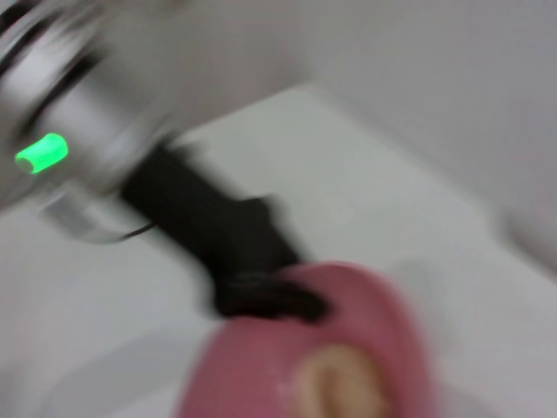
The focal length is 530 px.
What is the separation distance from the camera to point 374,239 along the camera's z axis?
1.801ft

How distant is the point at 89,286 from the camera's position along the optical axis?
1.957 feet

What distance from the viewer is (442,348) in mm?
442

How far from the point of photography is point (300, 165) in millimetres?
669

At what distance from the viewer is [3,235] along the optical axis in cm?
69.9

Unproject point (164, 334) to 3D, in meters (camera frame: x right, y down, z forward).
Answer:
(-0.119, 0.124, 0.525)

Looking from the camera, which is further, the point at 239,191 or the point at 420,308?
the point at 239,191

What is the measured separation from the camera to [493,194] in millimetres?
513

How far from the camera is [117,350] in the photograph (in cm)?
52.5

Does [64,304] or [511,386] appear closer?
[511,386]

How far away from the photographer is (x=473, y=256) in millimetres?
508

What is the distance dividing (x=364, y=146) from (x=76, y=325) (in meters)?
0.394

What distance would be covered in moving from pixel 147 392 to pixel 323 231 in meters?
0.237

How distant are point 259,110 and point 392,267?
1.217 feet

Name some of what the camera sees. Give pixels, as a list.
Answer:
- pastry [339, 387]
- bowl [260, 366]

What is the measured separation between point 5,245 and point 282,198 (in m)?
0.364

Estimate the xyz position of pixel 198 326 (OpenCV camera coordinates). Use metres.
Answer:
(-0.084, 0.114, 0.521)
